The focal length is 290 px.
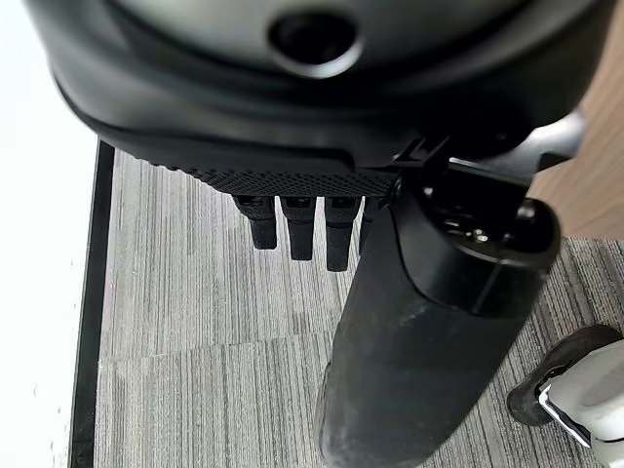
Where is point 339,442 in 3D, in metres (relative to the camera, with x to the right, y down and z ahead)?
(0.004, 0.056, 0.084)

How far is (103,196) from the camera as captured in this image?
2.124 feet

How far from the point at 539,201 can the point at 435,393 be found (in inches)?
1.84

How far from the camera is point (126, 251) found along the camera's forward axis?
623 millimetres

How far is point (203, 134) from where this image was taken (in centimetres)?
5.4

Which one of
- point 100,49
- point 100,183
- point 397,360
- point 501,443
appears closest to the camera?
point 100,49

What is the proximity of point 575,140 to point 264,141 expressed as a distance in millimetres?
56

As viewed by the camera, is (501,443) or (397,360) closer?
(397,360)

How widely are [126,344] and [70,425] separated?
149 millimetres

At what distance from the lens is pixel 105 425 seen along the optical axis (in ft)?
1.71

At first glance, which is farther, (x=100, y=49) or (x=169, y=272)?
(x=169, y=272)

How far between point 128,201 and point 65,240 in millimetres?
145

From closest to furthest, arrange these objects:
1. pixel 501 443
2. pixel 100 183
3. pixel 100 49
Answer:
pixel 100 49, pixel 501 443, pixel 100 183

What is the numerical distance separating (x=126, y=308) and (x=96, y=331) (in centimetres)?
6.6

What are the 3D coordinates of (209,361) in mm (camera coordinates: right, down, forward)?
(-216, 215, 546)

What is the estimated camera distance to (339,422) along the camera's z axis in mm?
82

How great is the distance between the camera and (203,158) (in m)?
0.06

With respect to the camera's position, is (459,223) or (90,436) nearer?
(459,223)

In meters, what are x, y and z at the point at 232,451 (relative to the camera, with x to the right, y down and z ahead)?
(-0.158, 0.349, 0.498)

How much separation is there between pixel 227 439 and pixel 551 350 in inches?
22.08

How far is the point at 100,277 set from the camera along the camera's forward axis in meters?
0.60

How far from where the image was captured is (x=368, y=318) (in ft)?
0.22

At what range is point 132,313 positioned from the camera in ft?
1.90
